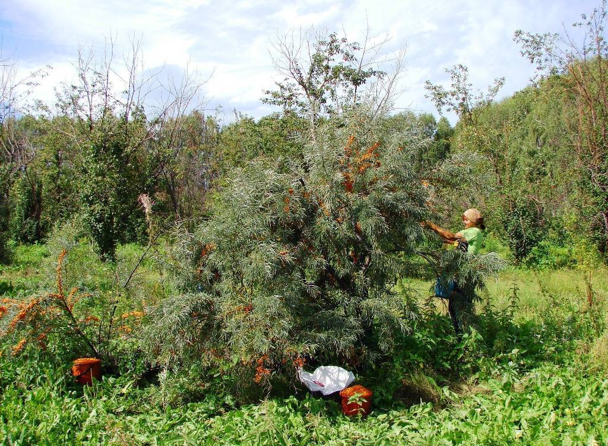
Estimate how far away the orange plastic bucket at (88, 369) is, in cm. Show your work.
Edges: (71, 370), (100, 370)
True size ~ 28.7 cm
Size in the image = 100 - 71 = 29 px
Focal length ~ 460 px
Distance from the camera = focal length * true size / size in the image = 460 * 28.7 / 29 = 455.2 cm
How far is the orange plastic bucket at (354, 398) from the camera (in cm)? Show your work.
Edges: (339, 395), (372, 395)
True size ~ 27.5 cm
Size in the image = 372 - 339 = 33 px
Distance from the camera = focal length * true size / size in the image = 460 * 27.5 / 33 = 383.3 cm
